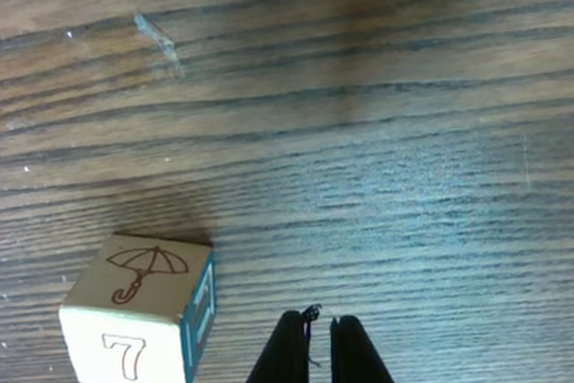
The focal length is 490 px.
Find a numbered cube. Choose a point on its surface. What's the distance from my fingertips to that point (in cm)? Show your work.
Where the fingertips would meet: pixel (333, 339), depth ≈ 9.5 cm
Numbered cube: pixel (137, 310), depth ≈ 11.8 cm
Ahead = object depth − fingertip depth = 11.8 − 9.5 = 2.3 cm
Right of the fingertips ≈ -4.8 cm
Down from the fingertips ≈ 0.2 cm
Total distance = √(ahead² + right² + down²) = √(2.3² + (-4.8)² + 0.2²) = 5.3 cm
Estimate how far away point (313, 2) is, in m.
0.105
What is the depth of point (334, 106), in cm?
11.7
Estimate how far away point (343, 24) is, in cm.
10.7
